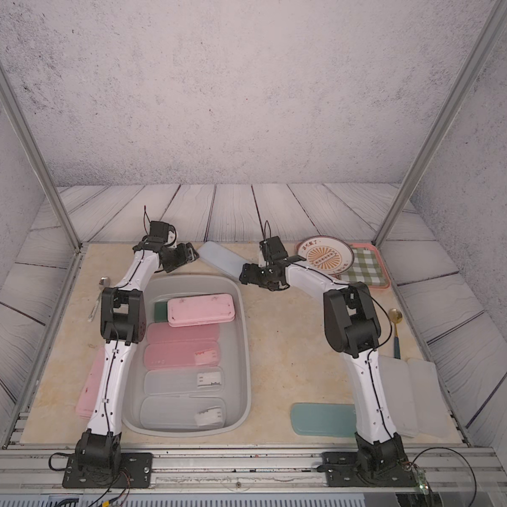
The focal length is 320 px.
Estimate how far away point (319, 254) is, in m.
1.185
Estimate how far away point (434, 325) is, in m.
0.964
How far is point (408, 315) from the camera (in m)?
1.080
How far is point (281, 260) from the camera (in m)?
0.844
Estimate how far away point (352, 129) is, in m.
0.938
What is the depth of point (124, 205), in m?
1.143
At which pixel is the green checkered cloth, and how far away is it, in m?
(367, 266), 1.143 m
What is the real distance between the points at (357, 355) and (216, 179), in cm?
69.3
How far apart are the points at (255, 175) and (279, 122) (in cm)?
18.6
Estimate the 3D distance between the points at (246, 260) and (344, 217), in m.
0.401
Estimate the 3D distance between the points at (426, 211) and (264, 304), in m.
0.587
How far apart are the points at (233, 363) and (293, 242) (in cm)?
56.6
